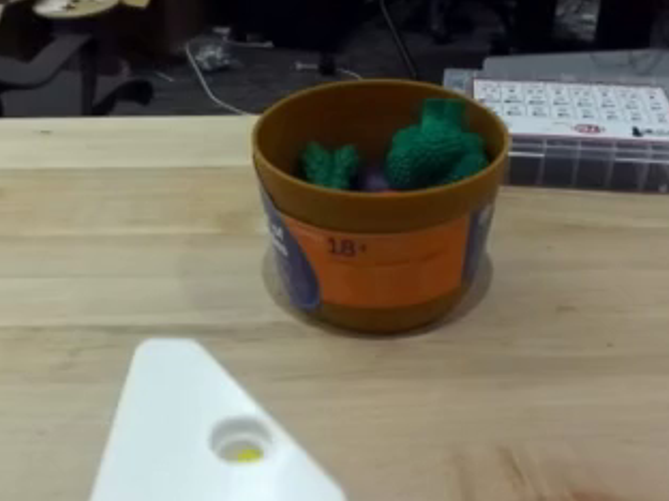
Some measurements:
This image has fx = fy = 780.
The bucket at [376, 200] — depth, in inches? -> Somewhere near 14.6 in.
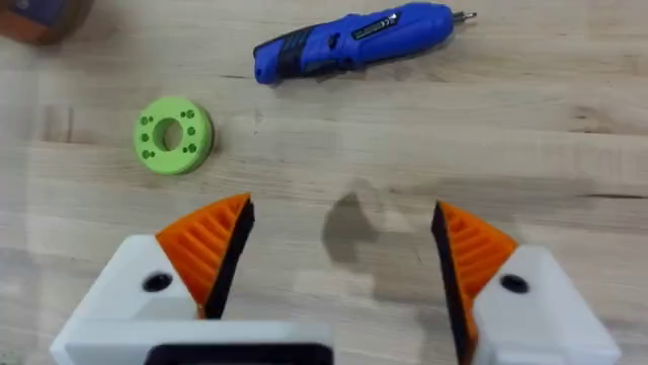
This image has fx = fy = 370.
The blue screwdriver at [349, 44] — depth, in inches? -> Somewhere near 14.2 in.
